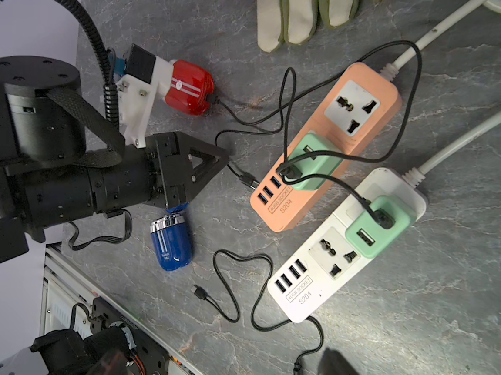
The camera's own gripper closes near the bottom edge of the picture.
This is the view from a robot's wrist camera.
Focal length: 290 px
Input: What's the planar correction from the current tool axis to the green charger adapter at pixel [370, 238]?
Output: Aligning the claw with the green charger adapter at pixel [370, 238] in the tool frame takes 10.5 centimetres right and 2.6 centimetres down.
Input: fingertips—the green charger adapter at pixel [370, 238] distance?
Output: Around 15.8 centimetres to the green charger adapter at pixel [370, 238].
